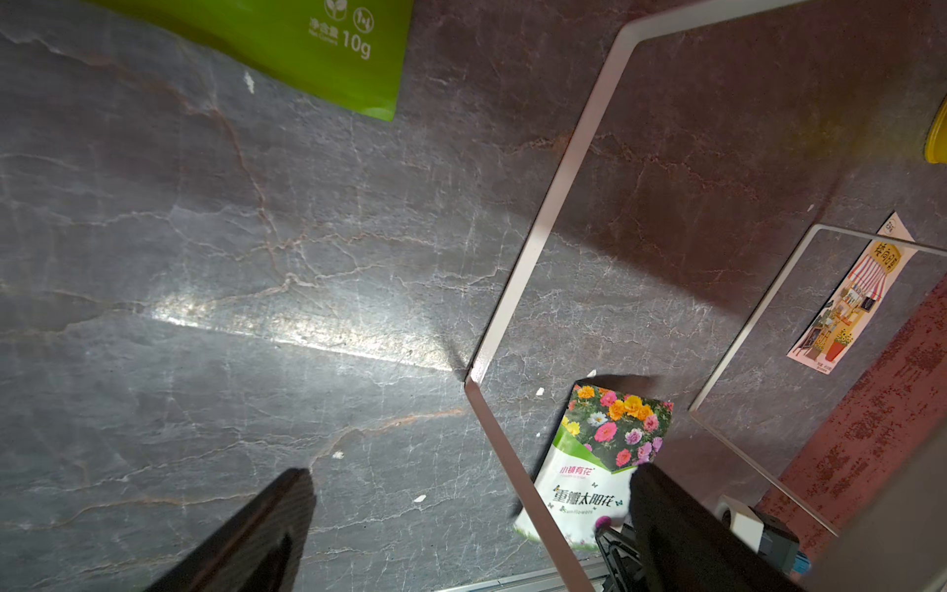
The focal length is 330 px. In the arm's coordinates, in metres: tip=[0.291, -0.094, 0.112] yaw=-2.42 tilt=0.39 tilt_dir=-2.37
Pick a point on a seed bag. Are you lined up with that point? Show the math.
Seed bag: pixel (609, 436)
Going straight down, the gripper lands at: (397, 313)
Offset right in the picture: about 0.163 m
Offset up in the picture: about -0.137 m
Picture right, in the arm's axes = (cos(yaw), sin(yaw)) = (cos(-2.42), sin(-2.42)) = (-0.751, -0.661)
Picture up, in the arm's axes = (-sin(yaw), cos(yaw)) = (0.661, -0.751)
Move = offset right * picture right + offset up * picture up = 0.163 * (-0.751, -0.661) + (-0.137) * (0.661, -0.751) = (-0.213, -0.005) m
Target = tip + move = (0.291, -0.094) + (-0.213, -0.005) = (0.078, -0.099) m
Distance to move = sqrt((-0.213)^2 + (-0.005)^2) = 0.213 m
Lined up (within 0.02 m)? 0.213 >= 0.02, so no
